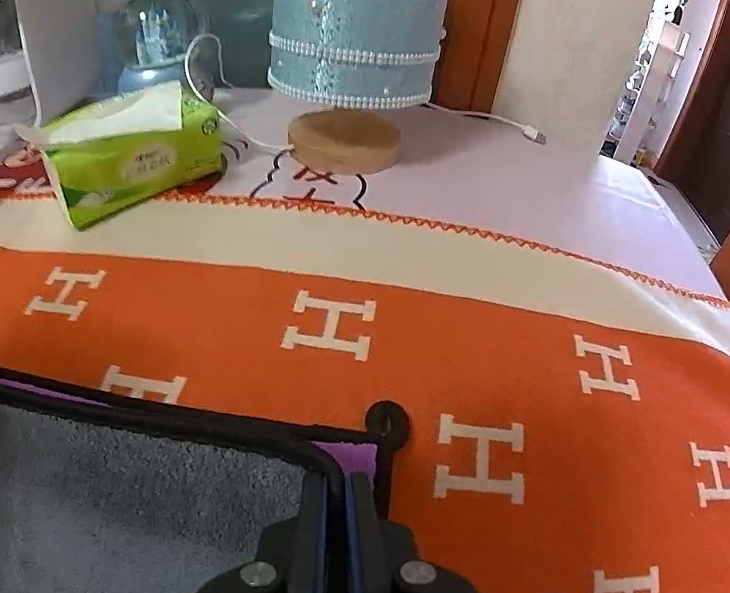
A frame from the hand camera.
For the spot at (x=84, y=547) versus the spot at (x=295, y=189), the deeper object is the spot at (x=295, y=189).
For the spot at (x=83, y=403) versus the spot at (x=539, y=101), the deeper object is the spot at (x=539, y=101).
For the spot at (x=345, y=373) versus the spot at (x=479, y=253), the deeper object is the spot at (x=479, y=253).
